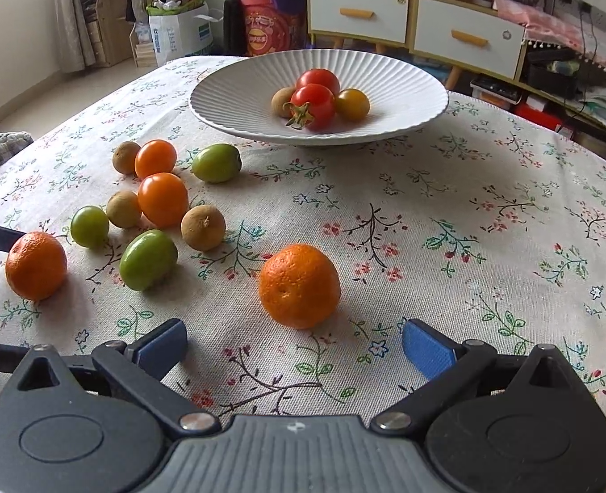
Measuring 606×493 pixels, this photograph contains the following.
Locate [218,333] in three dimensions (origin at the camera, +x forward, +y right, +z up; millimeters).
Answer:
(146, -39, -40)

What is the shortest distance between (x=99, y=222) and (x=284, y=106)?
0.16 meters

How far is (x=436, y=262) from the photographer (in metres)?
0.17

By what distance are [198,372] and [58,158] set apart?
285 mm

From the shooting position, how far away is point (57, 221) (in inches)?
7.98

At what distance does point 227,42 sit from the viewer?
1188 mm

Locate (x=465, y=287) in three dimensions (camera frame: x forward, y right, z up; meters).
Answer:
(0.162, 0.087, -0.022)

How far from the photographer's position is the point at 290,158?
0.781 feet

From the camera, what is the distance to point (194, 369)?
13.3 cm

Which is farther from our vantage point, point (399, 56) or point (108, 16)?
point (108, 16)

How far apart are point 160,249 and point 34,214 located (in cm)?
16.7

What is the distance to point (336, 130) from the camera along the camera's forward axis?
243 mm

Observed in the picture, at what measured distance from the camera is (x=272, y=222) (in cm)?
19.1

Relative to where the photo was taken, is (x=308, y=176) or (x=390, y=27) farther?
(x=390, y=27)

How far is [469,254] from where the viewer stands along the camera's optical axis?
176 millimetres

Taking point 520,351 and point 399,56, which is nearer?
point 520,351

